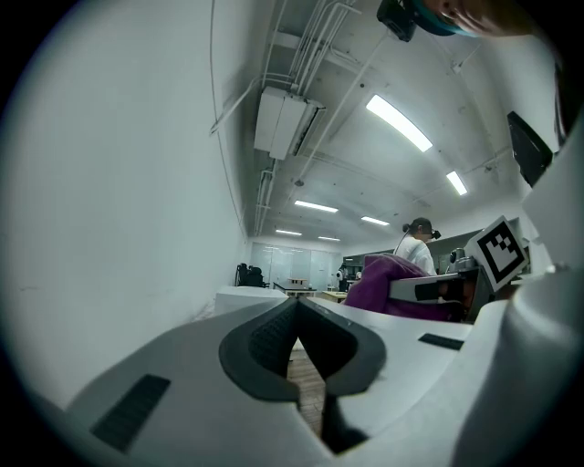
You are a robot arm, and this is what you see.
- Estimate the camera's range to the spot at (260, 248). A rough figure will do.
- Looks like 5.51m.
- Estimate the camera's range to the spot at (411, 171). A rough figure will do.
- Looks like 2.51m.
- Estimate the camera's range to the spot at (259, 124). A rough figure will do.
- Looks like 1.47m.
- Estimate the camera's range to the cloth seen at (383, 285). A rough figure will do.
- Looks like 0.16m.
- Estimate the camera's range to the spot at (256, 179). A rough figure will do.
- Looks like 3.68m.
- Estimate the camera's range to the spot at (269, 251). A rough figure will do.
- Looks like 5.55m.
